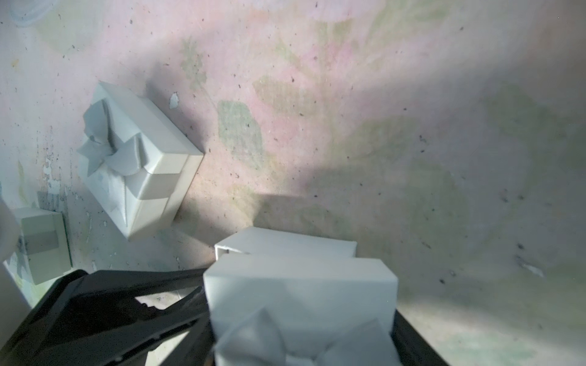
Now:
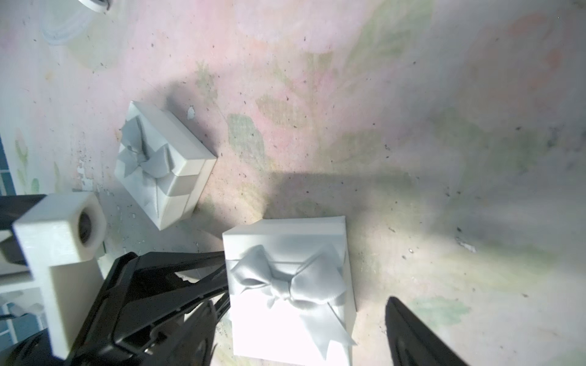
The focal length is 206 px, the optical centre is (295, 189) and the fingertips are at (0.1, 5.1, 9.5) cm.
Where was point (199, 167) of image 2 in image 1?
[180, 165]
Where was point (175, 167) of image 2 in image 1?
[148, 163]
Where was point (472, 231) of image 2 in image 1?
[539, 249]
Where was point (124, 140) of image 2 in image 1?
[87, 129]
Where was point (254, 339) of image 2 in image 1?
out of view
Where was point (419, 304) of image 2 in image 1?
[462, 343]
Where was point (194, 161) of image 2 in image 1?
[174, 156]
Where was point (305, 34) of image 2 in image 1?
[317, 0]
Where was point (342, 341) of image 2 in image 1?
out of view
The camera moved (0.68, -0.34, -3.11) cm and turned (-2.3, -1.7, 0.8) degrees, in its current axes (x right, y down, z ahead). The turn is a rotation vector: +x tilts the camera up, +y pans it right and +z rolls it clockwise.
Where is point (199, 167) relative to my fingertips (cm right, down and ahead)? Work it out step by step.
Match in image 1: (180, 165)
Lens distortion: small
Without the rotation = (180, 165) rotated by (2.3, 1.7, -0.8) degrees = (187, 159)
Shift in x = 187 - 199 = -12 px
Pixels from centre = 187 - 295 = -108 px
Depth = (focal length * move right - pixels from centre * move ahead) / shift = (206 * 0.68 - (-108) * (-3.11)) / (-12) = (140.08 - 335.88) / (-12) = -195.8 / (-12) = 16.3 cm
Right of the camera ≈ -7.7 cm
Down from the camera ≈ -1.6 cm
Offset = (right, down, depth) - fingertips = (-7.7, -1.6, 16.3) - (0.1, 5.1, 9.5) = (-7.8, -6.7, 6.8) cm
Between the fingers? no
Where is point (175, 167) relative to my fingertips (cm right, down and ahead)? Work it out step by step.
Match in image 1: (148, 163)
Lens distortion: small
Without the rotation = (148, 163) rotated by (2.3, 1.7, -0.8) degrees = (156, 157)
Shift in x = 156 - 175 = -19 px
Pixels from centre = 156 - 295 = -139 px
Depth = (focal length * move right - pixels from centre * move ahead) / shift = (206 * 0.68 - (-139) * (-3.11)) / (-19) = (140.08 - 432.29) / (-19) = -292.21 / (-19) = 15.4 cm
Right of the camera = (x - centre x) * depth / focal length = (175 - 295) * 15.4 / 206 = -9.0 cm
Down from the camera = (y - centre y) * depth / focal length = (167 - 189) * 15.4 / 206 = -1.6 cm
Offset = (right, down, depth) - fingertips = (-9.0, -1.6, 15.4) - (0.1, 5.1, 9.5) = (-9.1, -6.7, 5.9) cm
Between the fingers? no
